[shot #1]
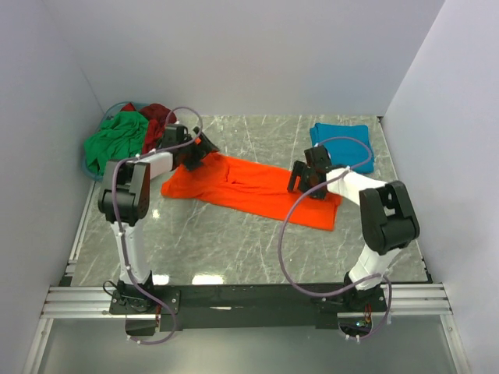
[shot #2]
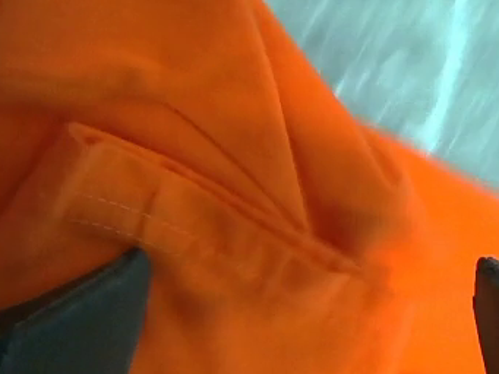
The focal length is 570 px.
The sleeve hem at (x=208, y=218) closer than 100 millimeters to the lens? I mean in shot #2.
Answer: no
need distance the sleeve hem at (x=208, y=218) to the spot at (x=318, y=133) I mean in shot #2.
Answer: approx. 43 millimeters
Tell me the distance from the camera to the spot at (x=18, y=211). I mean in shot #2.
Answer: approx. 125 millimeters
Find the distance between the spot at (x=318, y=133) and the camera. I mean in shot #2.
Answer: approx. 169 millimeters
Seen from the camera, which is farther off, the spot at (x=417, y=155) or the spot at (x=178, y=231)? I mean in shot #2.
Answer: the spot at (x=417, y=155)
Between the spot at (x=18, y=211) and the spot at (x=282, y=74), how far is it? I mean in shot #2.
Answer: approx. 76 millimeters
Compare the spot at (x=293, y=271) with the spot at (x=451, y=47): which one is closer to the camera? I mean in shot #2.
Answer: the spot at (x=293, y=271)
